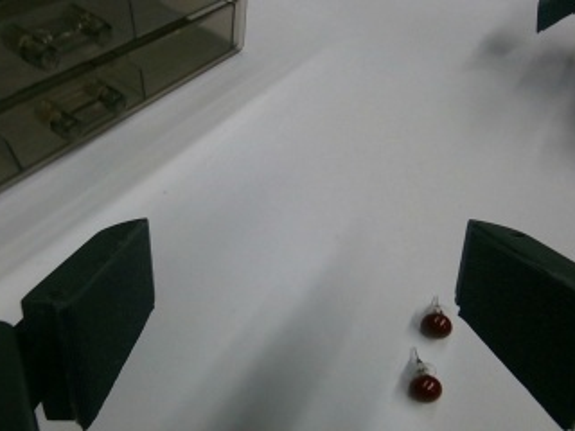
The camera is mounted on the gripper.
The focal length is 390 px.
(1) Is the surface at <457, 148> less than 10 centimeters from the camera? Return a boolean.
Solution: False
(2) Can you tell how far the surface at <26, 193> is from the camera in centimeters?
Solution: 16.6 centimeters.
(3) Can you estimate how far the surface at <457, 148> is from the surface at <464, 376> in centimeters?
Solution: 13.5 centimeters.
